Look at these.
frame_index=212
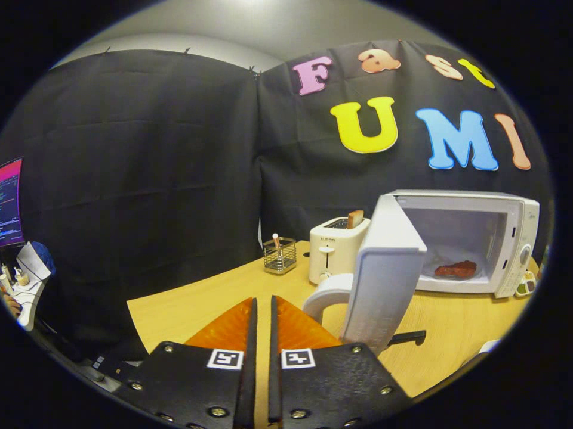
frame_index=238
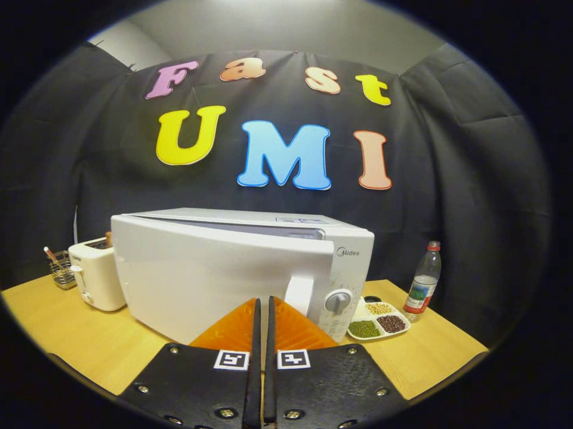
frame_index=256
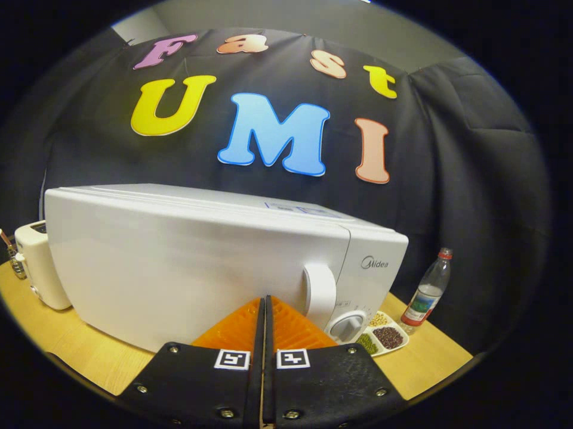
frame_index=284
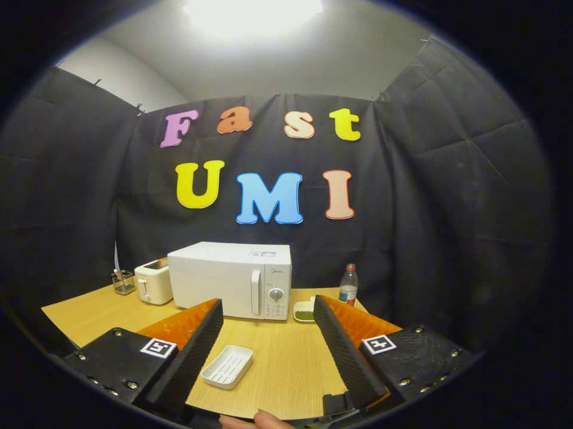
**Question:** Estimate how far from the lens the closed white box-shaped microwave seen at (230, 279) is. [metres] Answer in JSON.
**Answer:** {"value_m": 0.535}

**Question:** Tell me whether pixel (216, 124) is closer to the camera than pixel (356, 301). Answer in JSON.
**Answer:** {"value": false}

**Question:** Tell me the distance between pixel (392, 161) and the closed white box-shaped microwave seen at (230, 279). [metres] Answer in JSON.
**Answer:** {"value_m": 1.035}

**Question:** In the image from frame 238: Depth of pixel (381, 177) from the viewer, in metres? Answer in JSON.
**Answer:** {"value_m": 0.746}

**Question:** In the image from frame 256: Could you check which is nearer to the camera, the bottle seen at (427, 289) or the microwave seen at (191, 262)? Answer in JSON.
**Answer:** {"value": "microwave"}

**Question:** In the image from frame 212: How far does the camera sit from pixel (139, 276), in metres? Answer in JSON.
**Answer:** {"value_m": 0.639}

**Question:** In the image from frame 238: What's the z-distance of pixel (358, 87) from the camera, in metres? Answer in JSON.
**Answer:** {"value_m": 0.757}

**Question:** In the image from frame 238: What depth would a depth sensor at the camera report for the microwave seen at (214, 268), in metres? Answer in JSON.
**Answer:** {"value_m": 0.158}

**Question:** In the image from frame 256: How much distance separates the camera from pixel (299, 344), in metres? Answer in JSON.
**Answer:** {"value_m": 0.078}

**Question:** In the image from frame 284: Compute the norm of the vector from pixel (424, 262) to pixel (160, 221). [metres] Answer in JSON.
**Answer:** {"value_m": 1.423}

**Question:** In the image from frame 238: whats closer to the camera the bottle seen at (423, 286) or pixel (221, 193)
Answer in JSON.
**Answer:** {"value": "bottle seen at (423, 286)"}

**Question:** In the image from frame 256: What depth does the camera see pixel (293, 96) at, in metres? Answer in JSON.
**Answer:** {"value_m": 0.587}

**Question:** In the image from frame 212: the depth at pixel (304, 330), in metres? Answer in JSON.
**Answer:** {"value_m": 0.096}

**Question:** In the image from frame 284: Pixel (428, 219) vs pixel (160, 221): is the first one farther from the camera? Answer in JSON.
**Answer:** {"value": false}

